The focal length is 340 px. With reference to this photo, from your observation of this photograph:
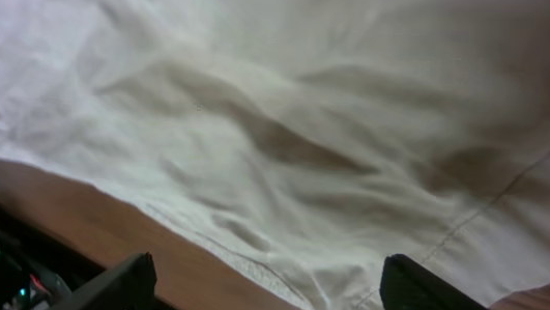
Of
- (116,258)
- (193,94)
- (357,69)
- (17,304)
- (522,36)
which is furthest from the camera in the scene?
(17,304)

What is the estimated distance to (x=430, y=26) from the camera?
0.277 ft

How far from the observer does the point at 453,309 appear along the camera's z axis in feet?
0.207

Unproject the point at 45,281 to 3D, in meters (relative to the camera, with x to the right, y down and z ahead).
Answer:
(-0.263, 0.144, 0.377)

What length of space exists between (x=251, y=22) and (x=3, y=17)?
158 millimetres

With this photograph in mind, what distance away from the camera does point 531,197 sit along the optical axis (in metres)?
0.098

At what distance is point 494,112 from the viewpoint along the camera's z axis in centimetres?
8.9

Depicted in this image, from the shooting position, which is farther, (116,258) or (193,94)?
(116,258)

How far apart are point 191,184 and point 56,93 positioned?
100mm

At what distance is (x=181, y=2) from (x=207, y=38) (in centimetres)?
1.5

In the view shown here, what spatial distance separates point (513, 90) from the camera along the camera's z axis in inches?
3.32

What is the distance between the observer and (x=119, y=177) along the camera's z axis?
213 mm

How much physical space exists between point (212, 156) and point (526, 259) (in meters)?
0.124

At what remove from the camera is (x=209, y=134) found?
14.7 cm

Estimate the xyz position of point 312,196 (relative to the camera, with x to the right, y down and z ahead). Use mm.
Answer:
(15, 17, 140)

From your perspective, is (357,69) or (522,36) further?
(357,69)

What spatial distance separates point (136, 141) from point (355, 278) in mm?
132

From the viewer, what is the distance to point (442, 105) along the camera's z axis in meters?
0.094

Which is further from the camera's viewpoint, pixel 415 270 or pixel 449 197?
pixel 449 197

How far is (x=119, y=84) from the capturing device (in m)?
0.158

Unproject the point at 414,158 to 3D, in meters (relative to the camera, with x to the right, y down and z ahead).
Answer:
(0.044, 0.001, 0.108)

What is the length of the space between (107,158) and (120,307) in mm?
151

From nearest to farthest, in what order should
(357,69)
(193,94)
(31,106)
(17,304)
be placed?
(357,69) → (193,94) → (31,106) → (17,304)
